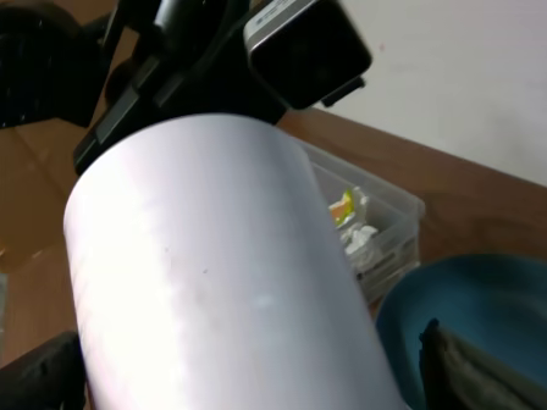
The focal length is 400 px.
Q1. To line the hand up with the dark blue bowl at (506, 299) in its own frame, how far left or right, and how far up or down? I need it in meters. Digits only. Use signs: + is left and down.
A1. -0.27, 0.17

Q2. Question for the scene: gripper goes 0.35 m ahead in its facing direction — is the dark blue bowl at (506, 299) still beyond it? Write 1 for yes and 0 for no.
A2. 0

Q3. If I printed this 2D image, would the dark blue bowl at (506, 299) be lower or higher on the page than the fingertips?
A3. higher

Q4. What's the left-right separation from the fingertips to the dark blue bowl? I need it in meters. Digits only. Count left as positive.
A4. -0.27

